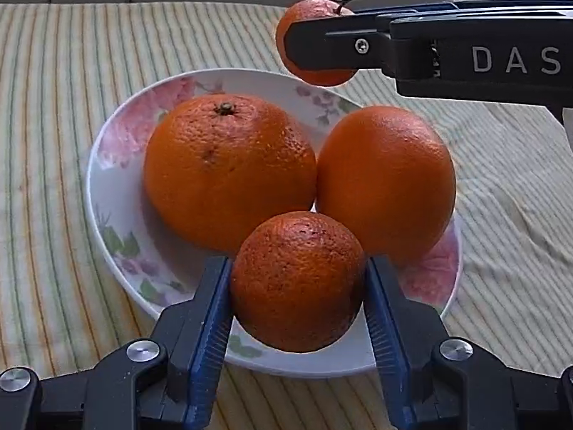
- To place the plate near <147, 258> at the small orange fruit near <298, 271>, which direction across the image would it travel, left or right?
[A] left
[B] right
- [B]
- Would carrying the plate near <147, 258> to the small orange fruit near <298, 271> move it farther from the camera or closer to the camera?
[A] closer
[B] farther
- [A]
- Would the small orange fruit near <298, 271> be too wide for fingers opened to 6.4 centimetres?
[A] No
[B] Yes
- [A]
